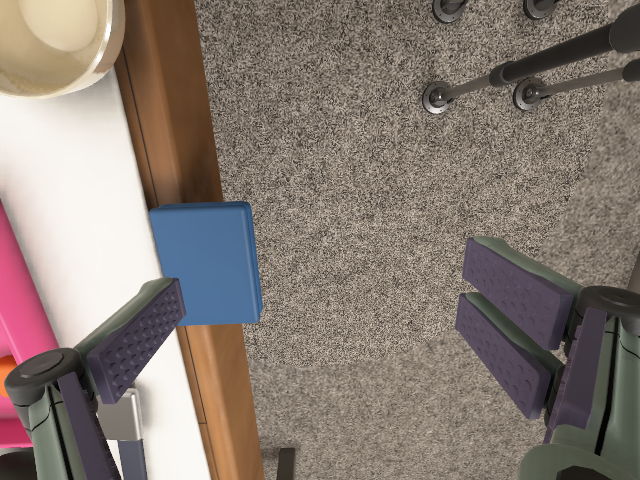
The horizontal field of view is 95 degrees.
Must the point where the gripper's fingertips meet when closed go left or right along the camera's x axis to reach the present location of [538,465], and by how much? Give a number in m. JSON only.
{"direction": "right", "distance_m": 0.027}

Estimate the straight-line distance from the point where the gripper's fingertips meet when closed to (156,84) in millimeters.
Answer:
298

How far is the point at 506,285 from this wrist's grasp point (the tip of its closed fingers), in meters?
0.069

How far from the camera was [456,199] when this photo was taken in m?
1.073

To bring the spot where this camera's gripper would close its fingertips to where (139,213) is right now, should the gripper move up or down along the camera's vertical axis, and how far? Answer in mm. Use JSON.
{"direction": "up", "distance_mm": 52}

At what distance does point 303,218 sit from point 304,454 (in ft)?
4.048

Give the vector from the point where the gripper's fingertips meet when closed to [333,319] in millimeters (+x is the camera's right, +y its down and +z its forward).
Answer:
(56, 311, 1103)

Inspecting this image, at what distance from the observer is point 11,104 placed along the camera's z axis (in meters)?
0.292

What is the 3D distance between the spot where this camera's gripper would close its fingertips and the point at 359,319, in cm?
116.0

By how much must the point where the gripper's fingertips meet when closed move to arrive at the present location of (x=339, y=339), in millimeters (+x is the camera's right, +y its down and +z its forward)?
(83, 406, 1137)

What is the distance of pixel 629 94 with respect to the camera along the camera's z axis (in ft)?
3.171

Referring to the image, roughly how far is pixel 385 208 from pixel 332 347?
2.110 ft

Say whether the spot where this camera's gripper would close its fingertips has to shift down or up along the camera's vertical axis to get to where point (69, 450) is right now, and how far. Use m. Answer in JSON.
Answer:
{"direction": "down", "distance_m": 0.018}

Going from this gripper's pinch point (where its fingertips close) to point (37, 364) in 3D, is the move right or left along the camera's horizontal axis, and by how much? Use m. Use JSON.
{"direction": "left", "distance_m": 0.074}

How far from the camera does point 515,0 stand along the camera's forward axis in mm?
878

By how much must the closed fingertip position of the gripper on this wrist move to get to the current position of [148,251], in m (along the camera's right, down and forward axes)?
(-0.202, -0.008, 0.216)

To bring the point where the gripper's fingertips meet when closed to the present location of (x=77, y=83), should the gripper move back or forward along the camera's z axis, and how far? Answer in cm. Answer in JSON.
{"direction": "forward", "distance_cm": 10.4}

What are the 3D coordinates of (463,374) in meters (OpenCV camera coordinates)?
(0.652, 0.611, 1.338)

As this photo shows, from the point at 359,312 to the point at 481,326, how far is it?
3.762ft

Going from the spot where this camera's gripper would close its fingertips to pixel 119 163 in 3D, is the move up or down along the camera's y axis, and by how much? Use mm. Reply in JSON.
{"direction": "up", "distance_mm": 103}
